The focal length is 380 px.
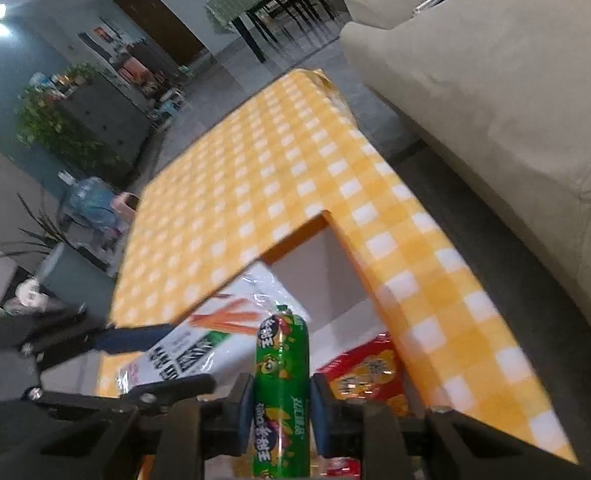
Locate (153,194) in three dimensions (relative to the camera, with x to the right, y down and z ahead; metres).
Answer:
(-0.393, -0.135, 1.028)

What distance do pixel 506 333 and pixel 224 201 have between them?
54.3 cm

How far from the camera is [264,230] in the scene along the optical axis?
1.823 ft

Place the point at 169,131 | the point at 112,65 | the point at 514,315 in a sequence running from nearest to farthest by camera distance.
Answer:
the point at 514,315
the point at 169,131
the point at 112,65

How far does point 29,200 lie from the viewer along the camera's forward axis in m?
2.12

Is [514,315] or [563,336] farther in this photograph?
[514,315]

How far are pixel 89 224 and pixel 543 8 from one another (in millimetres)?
2857

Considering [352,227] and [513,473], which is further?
[352,227]

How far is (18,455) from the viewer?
0.168 feet

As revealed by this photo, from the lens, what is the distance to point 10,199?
78.02 inches

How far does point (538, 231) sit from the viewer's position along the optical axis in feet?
1.54

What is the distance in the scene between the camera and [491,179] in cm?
56.4

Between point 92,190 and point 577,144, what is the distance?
109.30 inches

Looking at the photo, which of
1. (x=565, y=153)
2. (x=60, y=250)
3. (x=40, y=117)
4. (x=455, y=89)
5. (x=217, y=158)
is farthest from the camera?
(x=40, y=117)

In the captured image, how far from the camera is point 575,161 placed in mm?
348

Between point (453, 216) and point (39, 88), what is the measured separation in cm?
316.1

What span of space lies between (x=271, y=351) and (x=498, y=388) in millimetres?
204

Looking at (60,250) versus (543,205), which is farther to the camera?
(60,250)

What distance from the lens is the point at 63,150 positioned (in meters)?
2.62

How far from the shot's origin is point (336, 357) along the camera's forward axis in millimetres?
326

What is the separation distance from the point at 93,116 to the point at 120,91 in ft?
2.85

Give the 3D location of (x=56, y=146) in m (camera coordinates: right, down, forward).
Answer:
(-1.853, -0.798, 2.566)

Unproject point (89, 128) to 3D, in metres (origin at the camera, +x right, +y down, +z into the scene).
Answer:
(-1.651, -0.959, 2.739)
